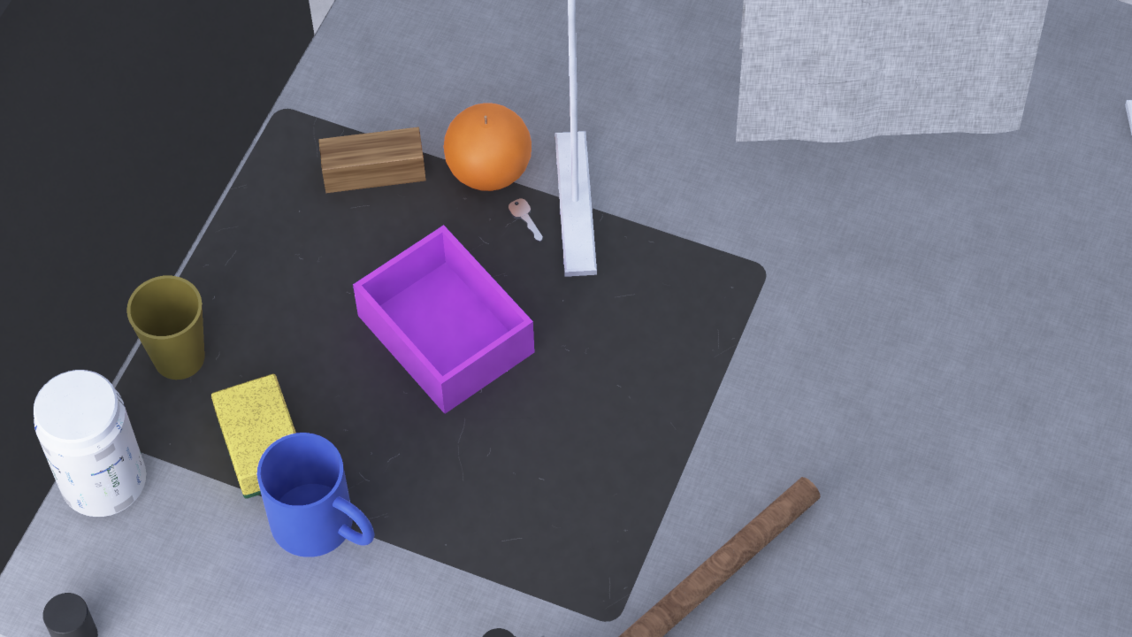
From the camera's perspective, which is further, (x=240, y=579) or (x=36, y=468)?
(x=36, y=468)

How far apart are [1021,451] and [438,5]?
2.438ft

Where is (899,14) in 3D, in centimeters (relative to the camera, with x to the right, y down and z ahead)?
(28.7, -26.1, 210.1)

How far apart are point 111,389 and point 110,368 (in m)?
0.764

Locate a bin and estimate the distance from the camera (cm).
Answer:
[444,318], 226.8 cm

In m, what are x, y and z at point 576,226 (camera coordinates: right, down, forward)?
(0.010, -0.086, 2.309)

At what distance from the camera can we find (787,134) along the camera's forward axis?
2.239m

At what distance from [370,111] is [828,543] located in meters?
0.634

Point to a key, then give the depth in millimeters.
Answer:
(523, 215), 2327 millimeters

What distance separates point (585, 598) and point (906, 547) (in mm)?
285

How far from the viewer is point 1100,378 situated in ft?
7.313

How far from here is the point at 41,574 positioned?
2.141 m

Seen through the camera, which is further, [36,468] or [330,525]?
[36,468]

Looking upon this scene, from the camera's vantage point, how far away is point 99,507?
84.55 inches

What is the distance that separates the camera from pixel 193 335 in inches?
85.94

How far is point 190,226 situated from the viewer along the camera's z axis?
114.90 inches

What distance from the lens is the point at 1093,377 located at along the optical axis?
7.315 feet

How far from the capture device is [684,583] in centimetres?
210.2

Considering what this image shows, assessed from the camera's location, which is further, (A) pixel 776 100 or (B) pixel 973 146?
(B) pixel 973 146
